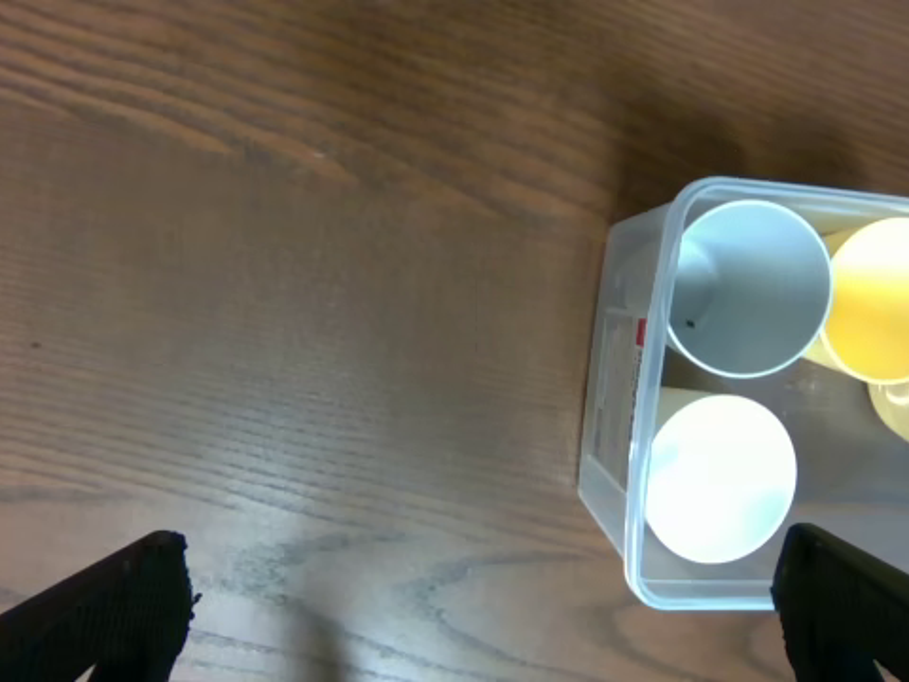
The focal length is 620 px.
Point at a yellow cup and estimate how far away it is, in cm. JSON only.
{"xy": [902, 275], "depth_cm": 29.8}
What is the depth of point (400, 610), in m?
0.348
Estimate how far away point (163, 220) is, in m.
0.303
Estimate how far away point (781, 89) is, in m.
0.352
